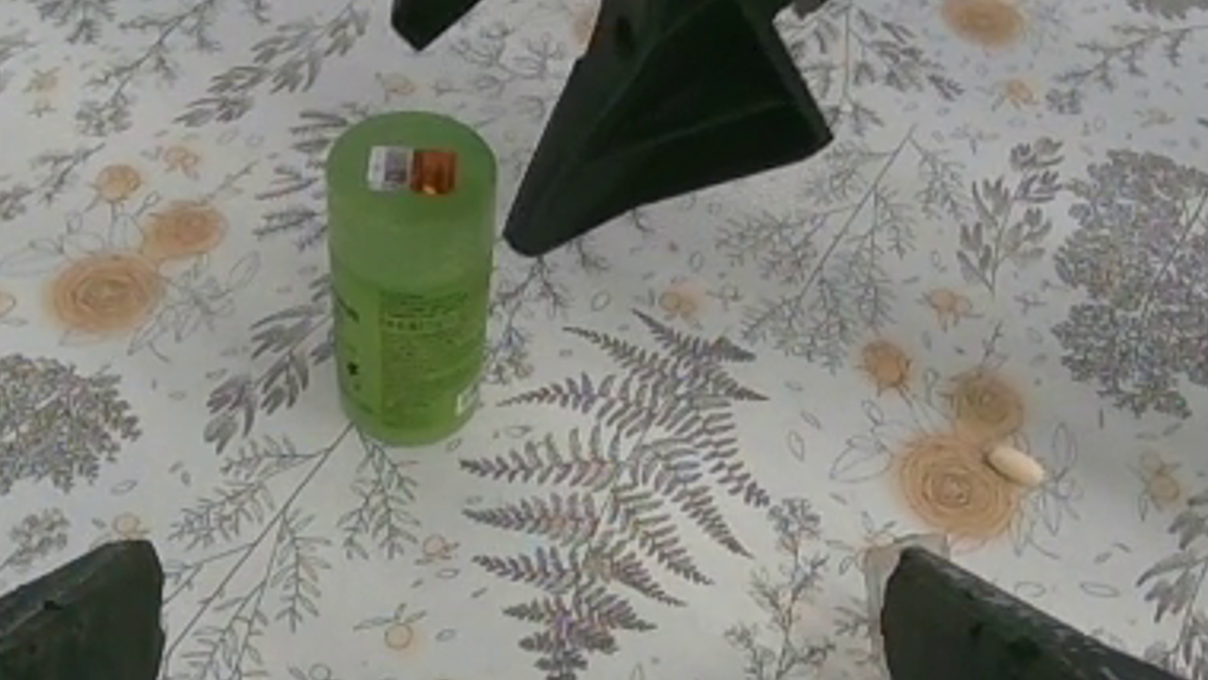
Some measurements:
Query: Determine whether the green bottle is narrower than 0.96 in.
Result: no
